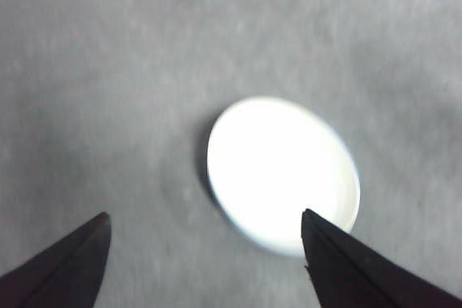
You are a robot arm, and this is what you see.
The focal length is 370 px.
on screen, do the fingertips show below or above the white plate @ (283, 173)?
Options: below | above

below

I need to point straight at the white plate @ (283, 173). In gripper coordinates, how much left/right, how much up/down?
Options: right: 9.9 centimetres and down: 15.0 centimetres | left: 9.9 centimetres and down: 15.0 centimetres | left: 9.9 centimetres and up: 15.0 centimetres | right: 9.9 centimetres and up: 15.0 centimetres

right: 9.9 centimetres and down: 15.0 centimetres

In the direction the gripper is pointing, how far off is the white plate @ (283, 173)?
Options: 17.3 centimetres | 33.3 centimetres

33.3 centimetres

